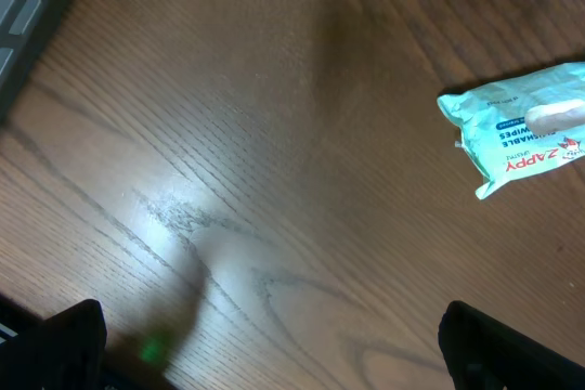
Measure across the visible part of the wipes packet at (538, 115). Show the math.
Actual size ≈ 6.9 cm
Endpoints: (526, 75), (554, 167)
Size in pixels = √((554 − 526)² + (167 − 75)²) = 96 px
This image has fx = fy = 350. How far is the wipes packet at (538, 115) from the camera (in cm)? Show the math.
Depth = focal length × actual size ÷ size in pixels = 350 × 6.9 ÷ 96 = 25.2 cm
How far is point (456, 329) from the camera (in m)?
0.087
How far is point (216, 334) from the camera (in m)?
0.330
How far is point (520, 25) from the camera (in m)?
0.253
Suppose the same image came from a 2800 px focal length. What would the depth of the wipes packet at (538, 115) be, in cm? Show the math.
Depth = focal length × actual size ÷ size in pixels = 2800 × 6.9 ÷ 96 = 201.2 cm
